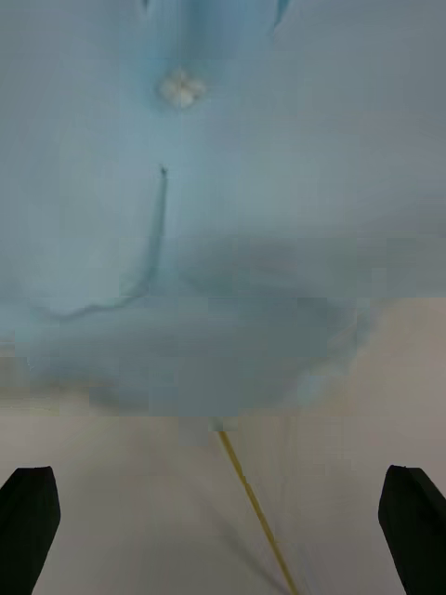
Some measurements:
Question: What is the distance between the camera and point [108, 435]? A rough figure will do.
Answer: About 17cm

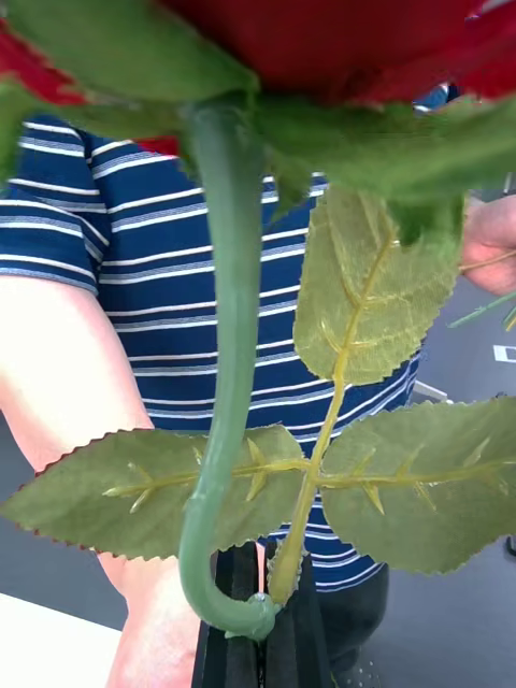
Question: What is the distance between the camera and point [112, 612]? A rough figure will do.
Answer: About 117cm

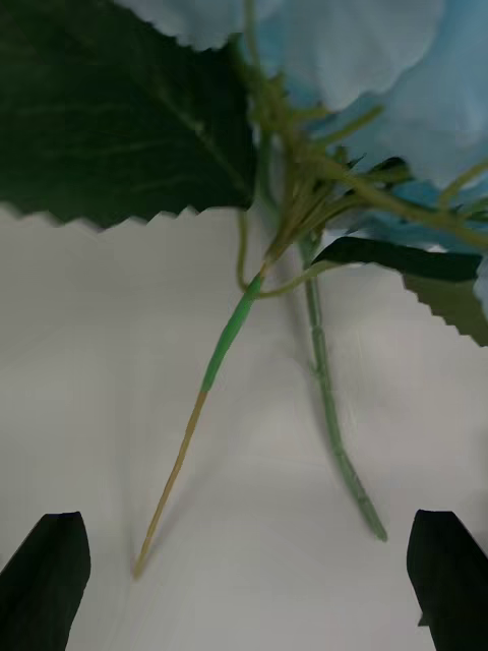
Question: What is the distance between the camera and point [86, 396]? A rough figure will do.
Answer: About 18cm

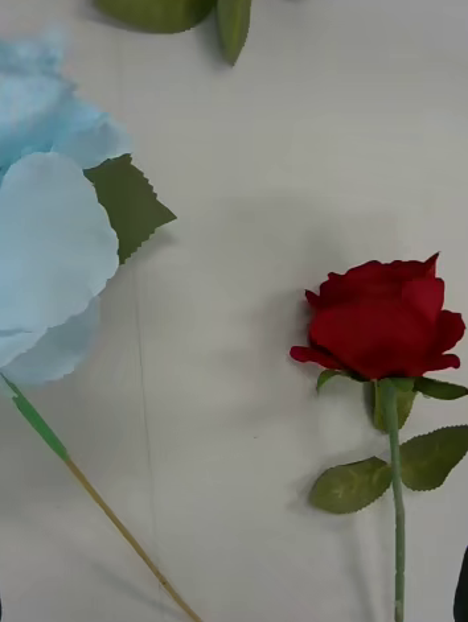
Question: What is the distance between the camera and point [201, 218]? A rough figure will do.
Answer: About 28cm

